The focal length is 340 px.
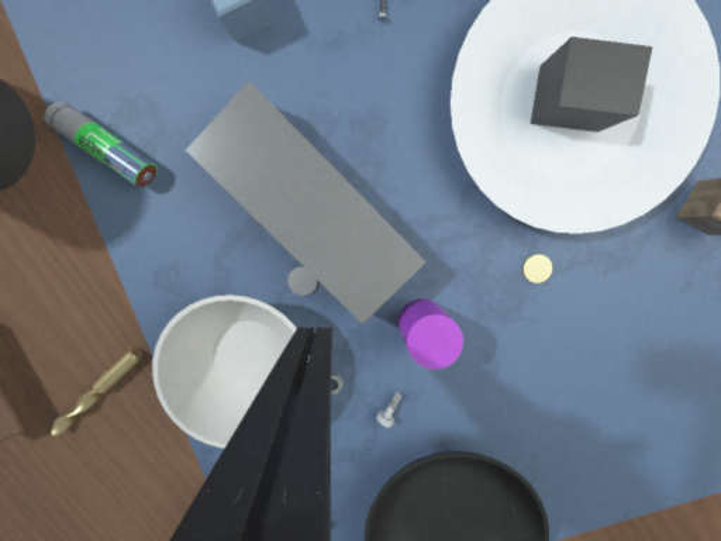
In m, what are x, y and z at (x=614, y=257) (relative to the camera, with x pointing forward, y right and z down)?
(0.235, 0.174, -0.009)

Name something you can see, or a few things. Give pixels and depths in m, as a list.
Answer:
- bolt [387, 414]: 0.241 m
- cylinder [430, 334]: 0.195 m
- bowl [217, 362]: 0.242 m
- battery [100, 144]: 0.211 m
- coin [302, 281]: 0.237 m
- block [304, 203]: 0.198 m

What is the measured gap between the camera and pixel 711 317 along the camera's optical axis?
0.240 metres

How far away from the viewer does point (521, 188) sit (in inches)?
8.62

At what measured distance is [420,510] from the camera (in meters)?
0.254

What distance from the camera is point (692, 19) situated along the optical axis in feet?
0.661

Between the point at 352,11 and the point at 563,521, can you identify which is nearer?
the point at 352,11

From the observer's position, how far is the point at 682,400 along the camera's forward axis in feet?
0.812

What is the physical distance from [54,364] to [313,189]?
9.04 inches

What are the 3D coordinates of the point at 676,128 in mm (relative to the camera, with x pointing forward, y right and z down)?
(213, 196, -88)

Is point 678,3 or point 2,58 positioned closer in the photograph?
point 678,3

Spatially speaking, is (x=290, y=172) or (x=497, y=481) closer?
(x=290, y=172)

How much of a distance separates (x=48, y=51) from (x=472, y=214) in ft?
0.969

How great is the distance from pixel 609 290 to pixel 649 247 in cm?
3.9

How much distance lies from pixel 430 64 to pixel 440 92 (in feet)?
0.061

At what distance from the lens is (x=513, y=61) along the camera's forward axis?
0.709 feet

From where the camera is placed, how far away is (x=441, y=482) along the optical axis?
9.91 inches

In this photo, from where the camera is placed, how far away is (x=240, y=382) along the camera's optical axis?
9.58 inches
